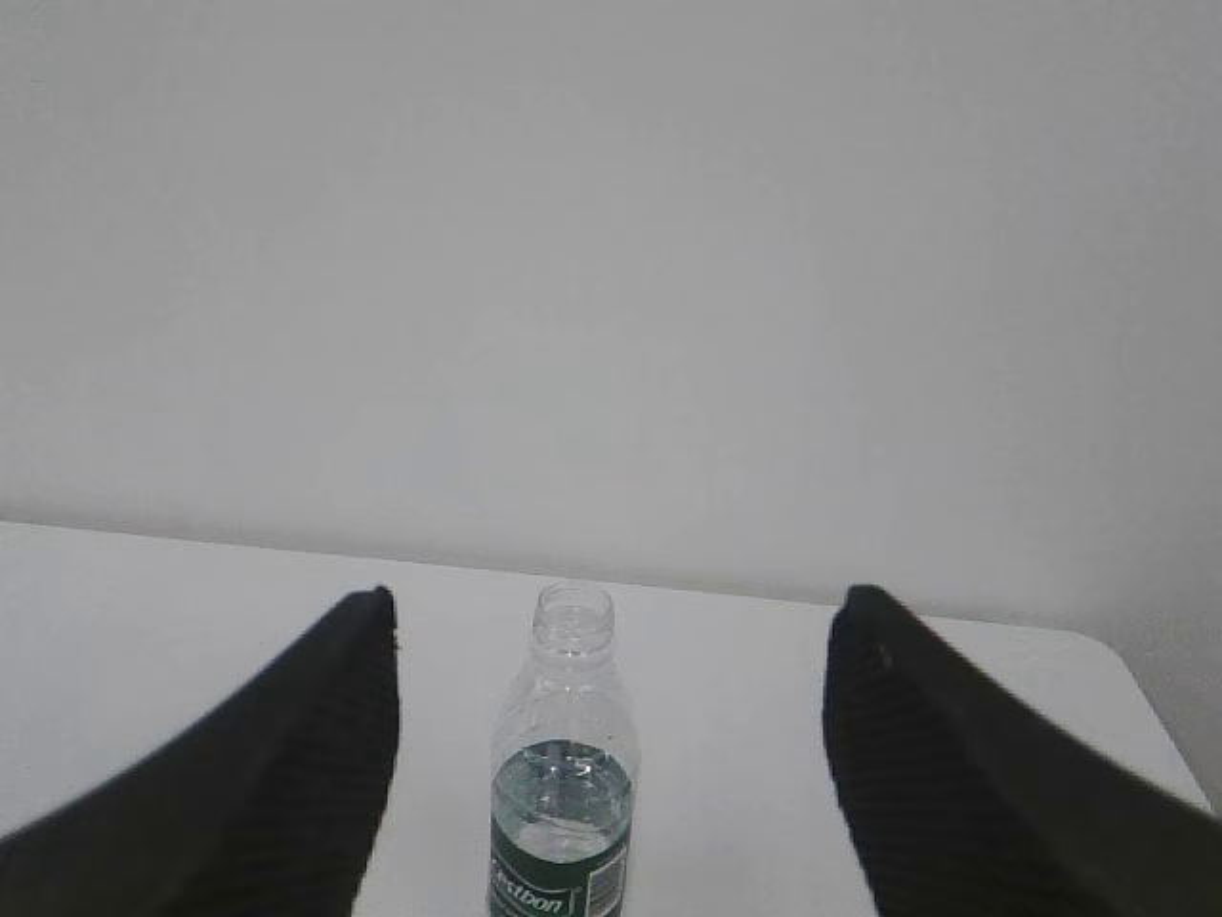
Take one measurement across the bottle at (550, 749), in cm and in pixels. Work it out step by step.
True size ≈ 5.5 cm
Endpoints: (494, 748), (639, 753)
Size in pixels = √((639 - 494)² + (753 - 748)²) = 145 px
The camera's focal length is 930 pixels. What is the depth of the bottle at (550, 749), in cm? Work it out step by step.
Distance = focal length × true size / size in pixels = 930 × 5.5 / 145 = 35.3 cm
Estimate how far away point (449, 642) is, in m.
0.579
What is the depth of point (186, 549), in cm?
64.8
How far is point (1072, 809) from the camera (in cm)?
7.4
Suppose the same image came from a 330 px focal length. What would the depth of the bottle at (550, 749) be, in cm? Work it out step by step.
Distance = focal length × true size / size in pixels = 330 × 5.5 / 145 = 12.5 cm
